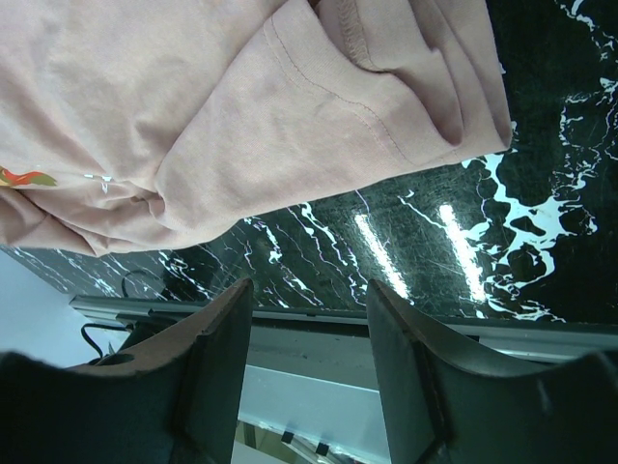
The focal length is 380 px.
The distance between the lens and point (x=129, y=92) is 22.3 cm.
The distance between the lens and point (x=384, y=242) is 25.1 cm.
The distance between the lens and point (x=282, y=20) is 14.8 cm.
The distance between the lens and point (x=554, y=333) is 25.2 cm.
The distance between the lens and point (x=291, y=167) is 19.9 cm.
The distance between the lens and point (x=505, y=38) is 13.8 cm.
